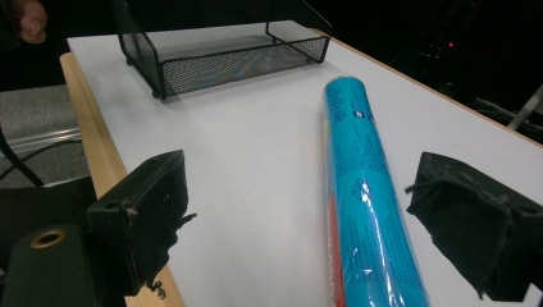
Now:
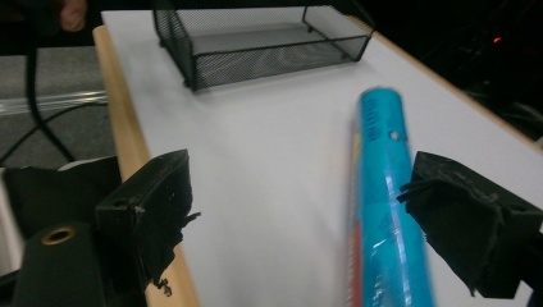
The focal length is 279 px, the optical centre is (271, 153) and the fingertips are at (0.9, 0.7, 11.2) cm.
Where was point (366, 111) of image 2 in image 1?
[332, 98]
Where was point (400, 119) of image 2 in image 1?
[363, 101]
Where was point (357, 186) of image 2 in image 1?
[329, 162]
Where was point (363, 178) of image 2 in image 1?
[333, 153]
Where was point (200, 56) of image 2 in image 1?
[166, 63]
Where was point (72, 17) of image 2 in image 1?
[31, 24]
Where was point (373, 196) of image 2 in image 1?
[344, 167]
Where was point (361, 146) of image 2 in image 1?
[330, 128]
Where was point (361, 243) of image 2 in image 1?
[337, 210]
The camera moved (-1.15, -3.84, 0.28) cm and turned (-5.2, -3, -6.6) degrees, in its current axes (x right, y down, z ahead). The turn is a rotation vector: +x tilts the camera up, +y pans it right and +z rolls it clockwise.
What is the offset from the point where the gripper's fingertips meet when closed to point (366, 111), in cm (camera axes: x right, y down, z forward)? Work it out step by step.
Match in image 1: (332, 98)
Lens distortion: small
Corrected for the turn = (332, 98) rotated by (5.2, 3, 6.6) degrees = (357, 79)
Shift in y = 79 − 111 = -32 px
Pixels from centre = 79 − 153 = -74 px
Depth = (focal length × move down − pixels from centre × move ahead) ÷ shift = (279 × (-3.84) − (-74) × 0.28) ÷ (-32) = (-1071.36 − (-20.72)) ÷ (-32) = -1050.64 ÷ (-32) = 32.8 cm
Right of the camera = (x − centre x) × depth ÷ focal length = (366 − 271) × 32.8 ÷ 279 = 11.2 cm
Down from the camera = (y − centre y) × depth ÷ focal length = (111 − 153) × 32.8 ÷ 279 = -4.9 cm
Offset = (right, down, depth) − fingertips = (11.2, -4.9, 32.8) − (0.9, 0.7, 11.2) = (10.3, -5.6, 21.6) cm
Between the fingers? no
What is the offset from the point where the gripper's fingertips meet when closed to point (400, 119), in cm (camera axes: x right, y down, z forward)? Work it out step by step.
Match in image 1: (363, 101)
Lens distortion: small
Corrected for the turn = (363, 101) rotated by (5.2, 3, 6.6) degrees = (389, 85)
Shift in y = 85 − 119 = -34 px
Pixels from centre = 85 − 153 = -68 px
Depth = (focal length × move down − pixels from centre × move ahead) ÷ shift = (279 × (-3.84) − (-68) × 0.28) ÷ (-34) = (-1071.36 − (-19.04)) ÷ (-34) = -1052.32 ÷ (-34) = 31.0 cm
Right of the camera = (x − centre x) × depth ÷ focal length = (400 − 271) × 31.0 ÷ 279 = 14.3 cm
Down from the camera = (y − centre y) × depth ÷ focal length = (119 − 153) × 31.0 ÷ 279 = -3.8 cm
Offset = (right, down, depth) − fingertips = (14.3, -3.8, 31.0) − (0.9, 0.7, 11.2) = (13.4, -4.5, 19.8) cm
Between the fingers? no
